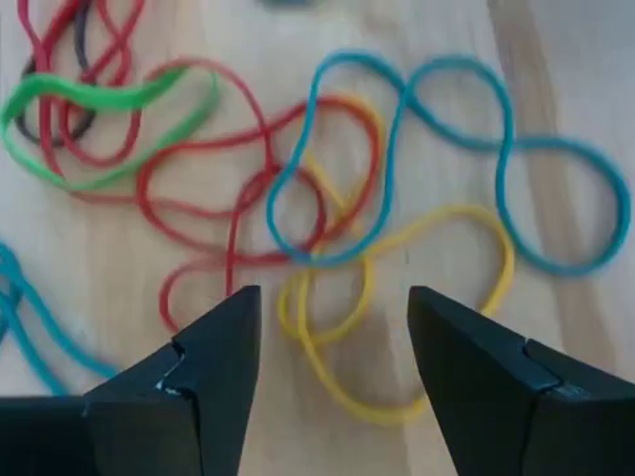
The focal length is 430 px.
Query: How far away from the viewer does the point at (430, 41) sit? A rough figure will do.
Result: 5 inches, roughly.
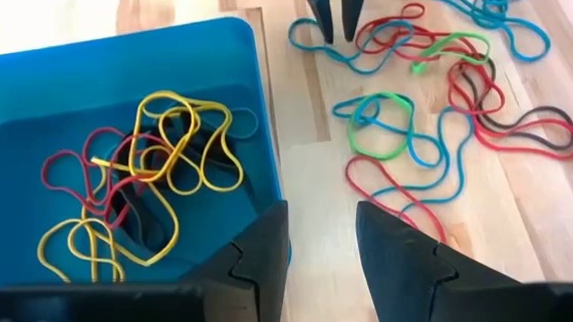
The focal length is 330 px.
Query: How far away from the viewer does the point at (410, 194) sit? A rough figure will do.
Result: 10 inches, roughly.
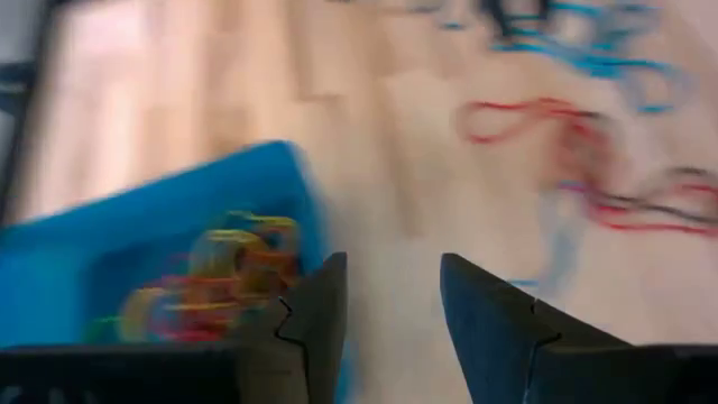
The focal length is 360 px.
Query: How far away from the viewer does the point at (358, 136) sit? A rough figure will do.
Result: 13 inches, roughly.
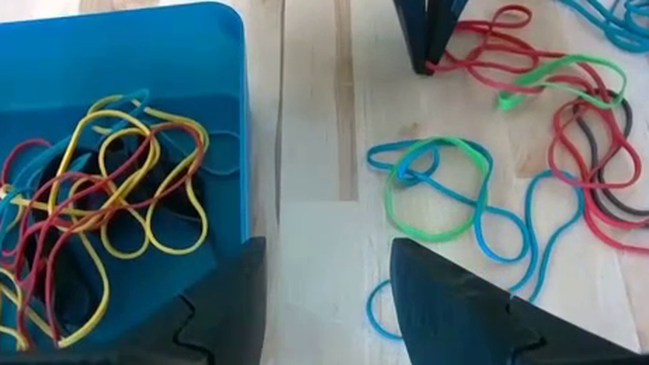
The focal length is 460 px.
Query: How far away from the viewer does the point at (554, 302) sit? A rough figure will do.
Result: 9 inches, roughly.
